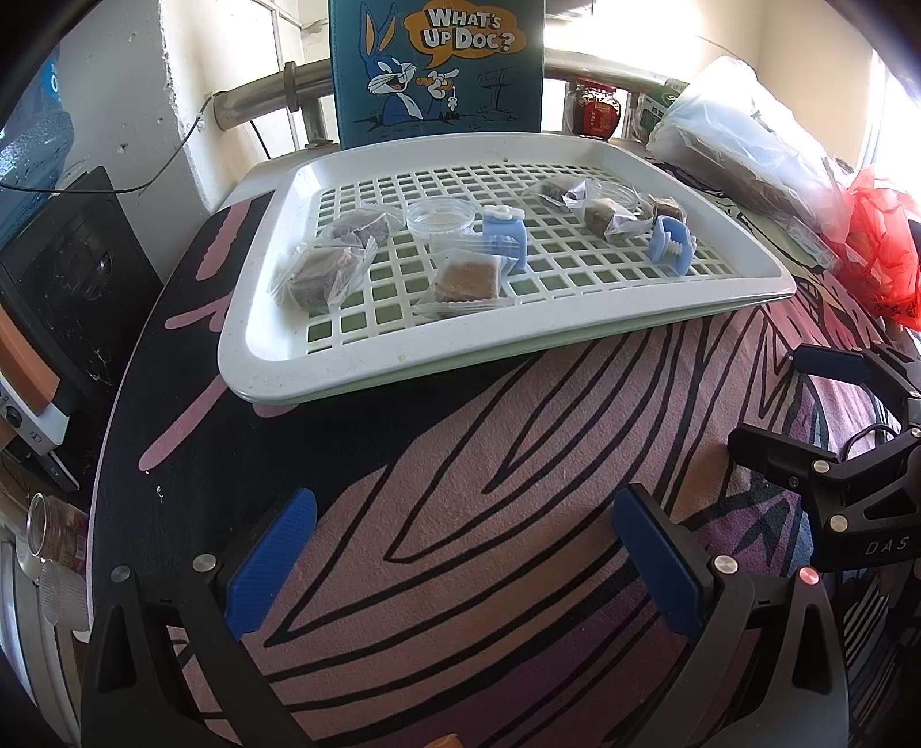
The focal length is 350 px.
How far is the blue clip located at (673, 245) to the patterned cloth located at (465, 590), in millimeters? About 199 millimeters.
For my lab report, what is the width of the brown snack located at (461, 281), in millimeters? About 25 millimeters.
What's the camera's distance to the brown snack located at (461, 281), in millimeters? About 131 millimeters.
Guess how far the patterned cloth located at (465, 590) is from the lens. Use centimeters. About 9.5 centimeters.
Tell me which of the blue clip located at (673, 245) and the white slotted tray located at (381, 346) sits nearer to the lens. The white slotted tray.
